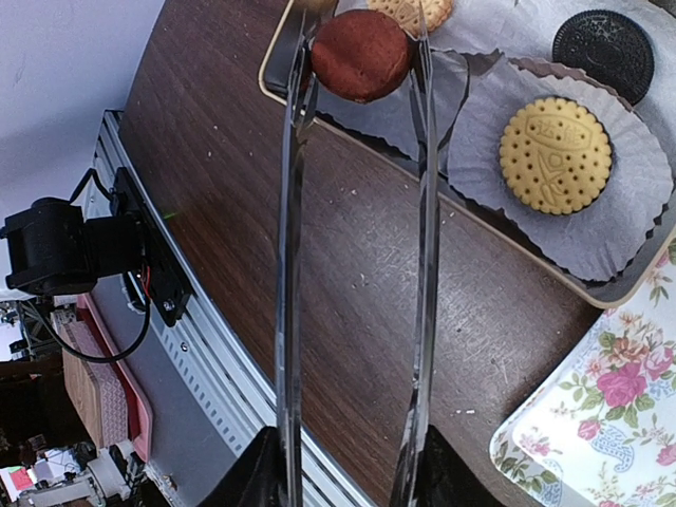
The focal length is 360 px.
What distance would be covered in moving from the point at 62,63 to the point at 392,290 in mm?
442

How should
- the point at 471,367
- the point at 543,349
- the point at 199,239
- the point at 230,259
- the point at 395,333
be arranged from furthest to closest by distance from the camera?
the point at 199,239, the point at 230,259, the point at 395,333, the point at 471,367, the point at 543,349

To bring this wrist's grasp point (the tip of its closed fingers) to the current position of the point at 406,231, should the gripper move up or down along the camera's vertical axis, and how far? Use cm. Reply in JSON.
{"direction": "up", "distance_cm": 6.5}

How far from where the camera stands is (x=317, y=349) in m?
0.238

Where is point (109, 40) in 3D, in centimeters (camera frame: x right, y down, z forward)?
(-27.7, -24.9, 31.0)

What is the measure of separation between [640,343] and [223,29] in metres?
0.352

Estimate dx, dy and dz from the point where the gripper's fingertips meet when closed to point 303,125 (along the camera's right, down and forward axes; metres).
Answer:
(-0.015, -0.095, 0.019)

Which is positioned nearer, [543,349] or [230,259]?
[543,349]

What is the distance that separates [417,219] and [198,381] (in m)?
0.289

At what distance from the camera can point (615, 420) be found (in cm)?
13.0

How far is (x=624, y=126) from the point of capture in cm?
10.3

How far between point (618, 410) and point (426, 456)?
0.433 feet

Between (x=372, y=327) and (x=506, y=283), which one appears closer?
(x=506, y=283)

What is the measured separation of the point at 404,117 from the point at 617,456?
8.43 inches

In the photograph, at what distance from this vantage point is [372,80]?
0.353ft

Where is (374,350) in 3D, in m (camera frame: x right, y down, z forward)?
(0.019, 0.060, 0.212)

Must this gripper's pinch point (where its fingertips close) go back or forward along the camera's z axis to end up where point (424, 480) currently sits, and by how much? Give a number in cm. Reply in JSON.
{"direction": "back", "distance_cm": 1.9}

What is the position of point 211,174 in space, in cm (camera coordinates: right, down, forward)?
(-10.8, -6.2, 27.5)

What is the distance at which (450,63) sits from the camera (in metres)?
0.150

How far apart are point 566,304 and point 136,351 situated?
0.497m

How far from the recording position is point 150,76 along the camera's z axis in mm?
323

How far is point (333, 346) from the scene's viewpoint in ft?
0.752

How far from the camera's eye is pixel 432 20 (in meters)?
0.148

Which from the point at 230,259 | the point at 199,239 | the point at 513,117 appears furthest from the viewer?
the point at 199,239

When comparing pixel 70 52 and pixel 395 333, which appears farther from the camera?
pixel 70 52

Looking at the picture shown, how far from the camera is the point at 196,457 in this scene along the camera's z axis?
38.4 cm

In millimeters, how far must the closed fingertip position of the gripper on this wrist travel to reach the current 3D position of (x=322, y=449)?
192
